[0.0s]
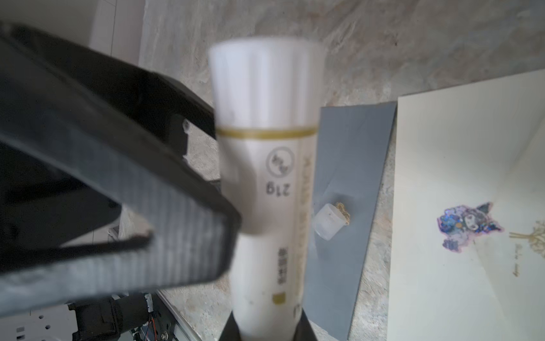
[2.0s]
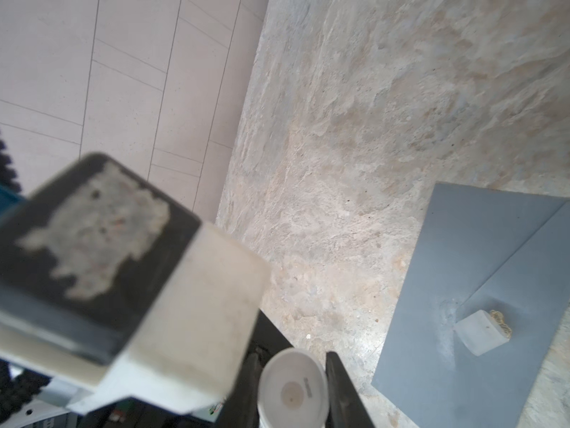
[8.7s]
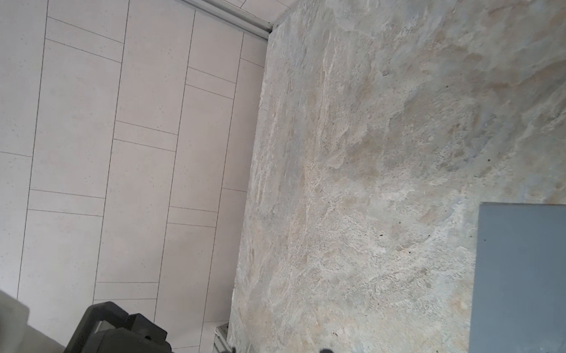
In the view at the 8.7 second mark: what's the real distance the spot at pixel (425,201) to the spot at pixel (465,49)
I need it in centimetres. ~14.4 cm
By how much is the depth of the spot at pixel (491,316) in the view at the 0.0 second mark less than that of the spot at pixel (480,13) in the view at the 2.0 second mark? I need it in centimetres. 9.1 cm
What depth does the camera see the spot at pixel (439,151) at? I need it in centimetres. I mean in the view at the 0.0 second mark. ~18.4 cm
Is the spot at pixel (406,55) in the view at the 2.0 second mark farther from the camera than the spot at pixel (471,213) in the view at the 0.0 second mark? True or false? true
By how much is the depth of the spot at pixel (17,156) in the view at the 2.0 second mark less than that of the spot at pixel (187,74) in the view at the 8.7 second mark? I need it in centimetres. 19.6 cm
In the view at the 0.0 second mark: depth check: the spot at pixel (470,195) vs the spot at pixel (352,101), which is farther the spot at pixel (352,101)
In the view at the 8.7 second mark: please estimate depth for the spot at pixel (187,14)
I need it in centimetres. ~67.2 cm
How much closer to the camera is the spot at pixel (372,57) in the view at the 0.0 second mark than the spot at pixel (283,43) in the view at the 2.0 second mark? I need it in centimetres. 28.7 cm
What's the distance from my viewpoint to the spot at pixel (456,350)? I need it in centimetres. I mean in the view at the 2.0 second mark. ~20.9 cm
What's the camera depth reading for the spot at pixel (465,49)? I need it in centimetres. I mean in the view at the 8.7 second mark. ~29.6 cm
